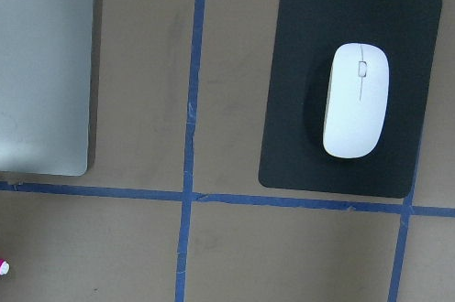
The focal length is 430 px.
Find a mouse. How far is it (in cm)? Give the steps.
Pixel: (360, 72)
Edges: (348, 158), (365, 44)
Size in pixels = √((365 − 348)² + (158 − 44)²) = 115 px
True size ≈ 11.2 cm
Distance = focal length × true size ÷ size in pixels = 430 × 11.2 ÷ 115 = 41.9 cm
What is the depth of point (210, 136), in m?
0.446
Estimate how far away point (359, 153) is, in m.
0.434
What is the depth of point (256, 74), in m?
0.436
